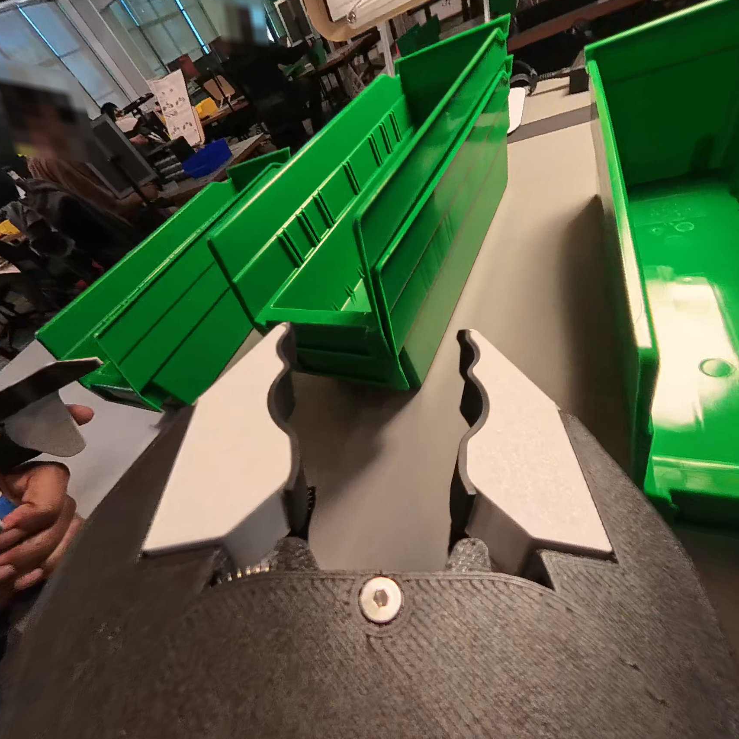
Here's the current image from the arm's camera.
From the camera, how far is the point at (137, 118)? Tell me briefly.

The point at (137, 118) is at a depth of 116.1 inches.

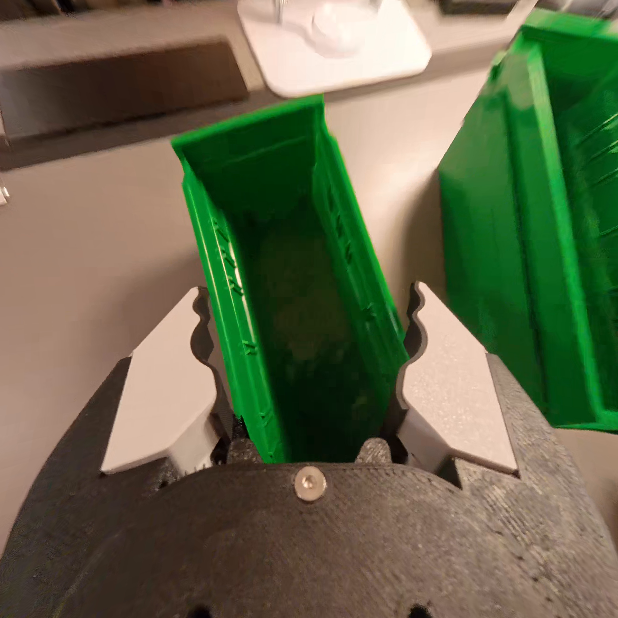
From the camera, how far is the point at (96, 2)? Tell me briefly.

The point at (96, 2) is at a depth of 55.9 inches.

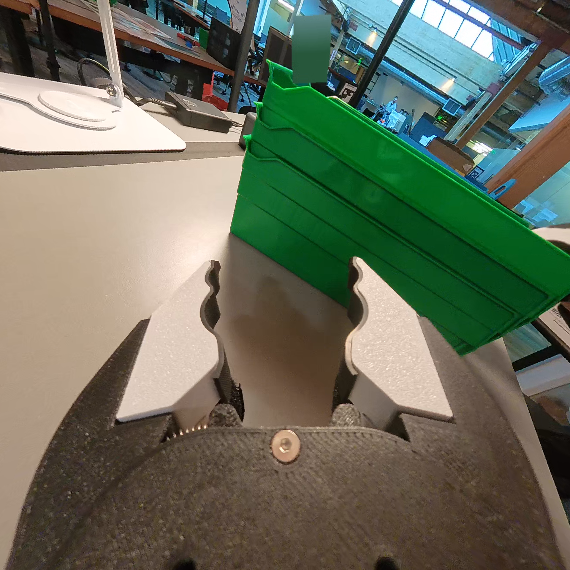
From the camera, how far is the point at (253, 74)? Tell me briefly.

The point at (253, 74) is at a depth of 84.5 inches.

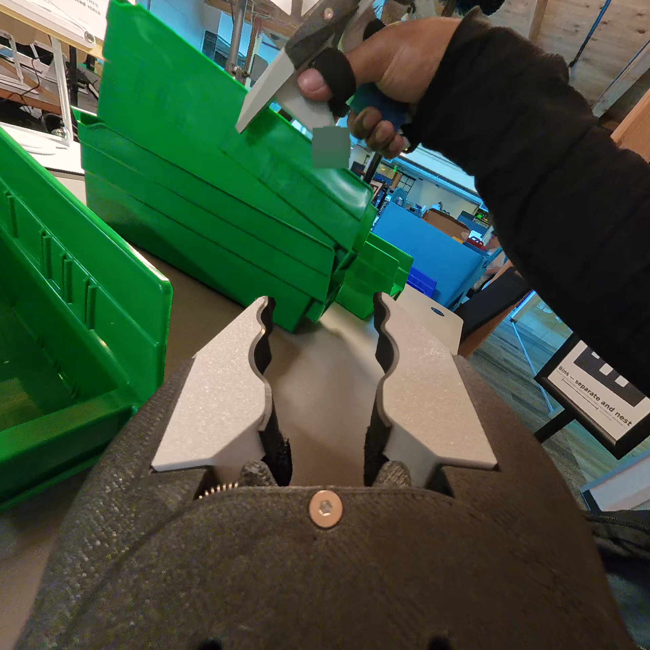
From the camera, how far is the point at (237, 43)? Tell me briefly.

The point at (237, 43) is at a depth of 24.3 inches.

